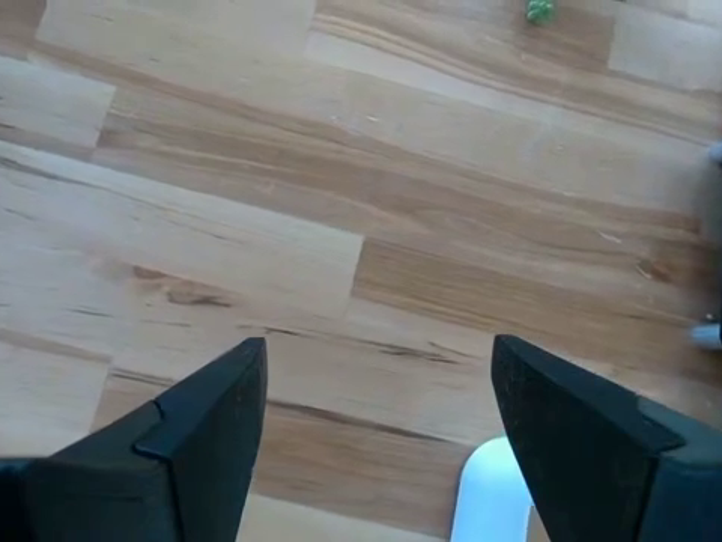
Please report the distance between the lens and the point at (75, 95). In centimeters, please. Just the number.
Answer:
24.7
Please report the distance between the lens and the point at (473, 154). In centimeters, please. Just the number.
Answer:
26.8
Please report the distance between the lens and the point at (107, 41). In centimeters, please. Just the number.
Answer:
25.4
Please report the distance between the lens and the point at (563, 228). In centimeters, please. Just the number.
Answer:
26.7
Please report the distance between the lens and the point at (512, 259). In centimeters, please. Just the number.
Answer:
26.1
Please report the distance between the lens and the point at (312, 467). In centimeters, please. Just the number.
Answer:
23.0
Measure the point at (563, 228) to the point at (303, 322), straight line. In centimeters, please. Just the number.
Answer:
14.8
